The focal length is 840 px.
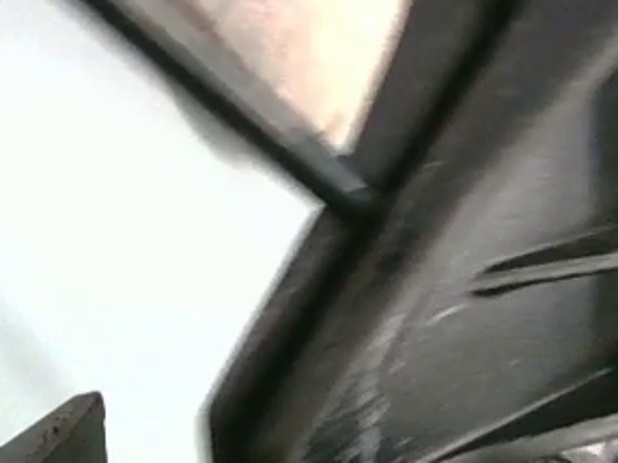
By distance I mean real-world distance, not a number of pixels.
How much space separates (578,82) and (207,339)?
15.41 inches

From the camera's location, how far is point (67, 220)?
18.35 inches

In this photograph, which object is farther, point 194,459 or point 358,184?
point 194,459

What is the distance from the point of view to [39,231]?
0.450 m

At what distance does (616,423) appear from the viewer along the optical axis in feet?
0.359

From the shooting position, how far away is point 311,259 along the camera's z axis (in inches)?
3.90

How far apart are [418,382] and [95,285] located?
373 mm

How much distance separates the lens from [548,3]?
10.6 cm

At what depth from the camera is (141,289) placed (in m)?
0.467

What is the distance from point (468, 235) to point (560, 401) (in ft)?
0.101

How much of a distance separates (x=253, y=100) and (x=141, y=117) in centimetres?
47.7

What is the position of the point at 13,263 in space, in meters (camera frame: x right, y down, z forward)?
(-0.152, 0.017, 0.427)

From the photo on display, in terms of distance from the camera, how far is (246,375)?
3.69 inches

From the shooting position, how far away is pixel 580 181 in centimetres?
11.5

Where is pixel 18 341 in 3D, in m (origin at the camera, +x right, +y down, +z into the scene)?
(-0.142, 0.054, 0.402)

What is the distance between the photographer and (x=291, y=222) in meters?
0.585

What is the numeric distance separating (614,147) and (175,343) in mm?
368

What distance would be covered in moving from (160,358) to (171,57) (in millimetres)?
376

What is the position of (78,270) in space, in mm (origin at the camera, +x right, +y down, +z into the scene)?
(-124, 21, 449)
